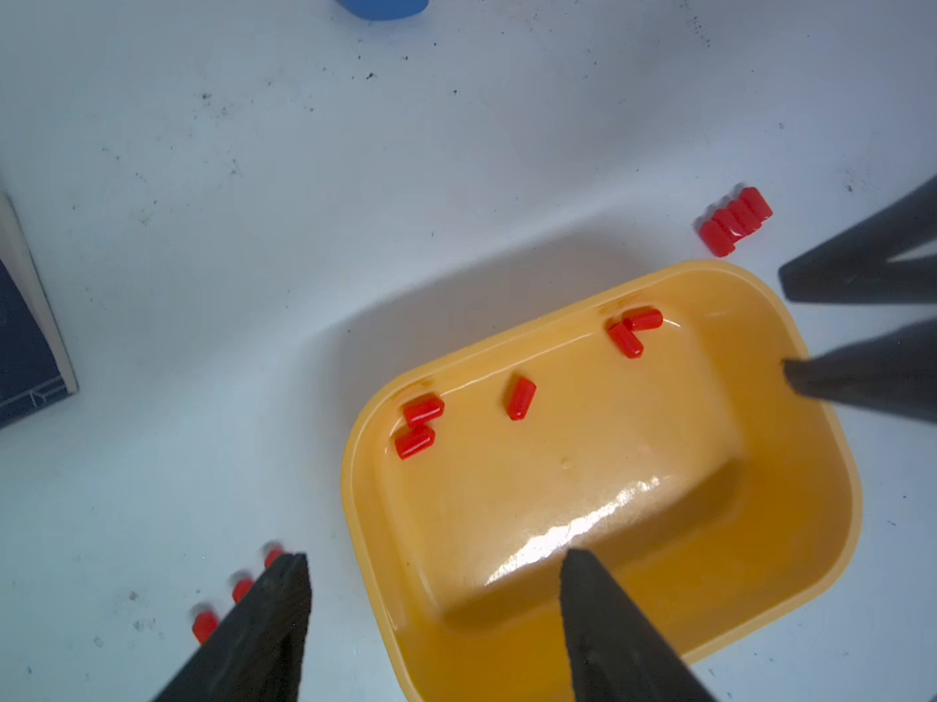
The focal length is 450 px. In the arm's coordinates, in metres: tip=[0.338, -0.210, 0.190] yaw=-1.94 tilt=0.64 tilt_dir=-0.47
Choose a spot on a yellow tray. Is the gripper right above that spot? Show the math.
Yellow tray: pixel (669, 463)
Where the gripper would land: (419, 462)
Gap right in the picture ≈ 0.157 m
Gap up in the picture ≈ -0.002 m
Picture right, in the arm's axes = (cos(yaw), sin(yaw)) = (cos(-1.94), sin(-1.94)) = (-0.361, -0.933)
Picture up, in the arm's axes = (-sin(yaw), cos(yaw)) = (0.933, -0.361)
Move = gap right · picture right + gap up · picture up = 0.157 · (-0.361, -0.933) + (-0.002) · (0.933, -0.361) = (-0.059, -0.146) m
Goal = tip + move = (0.338, -0.210) + (-0.059, -0.146) = (0.279, -0.356) m
Distance to move = √((-0.059)² + (-0.146)²) = 0.157 m
Lined up (within 0.02 m)? 0.157 ≥ 0.02, so no
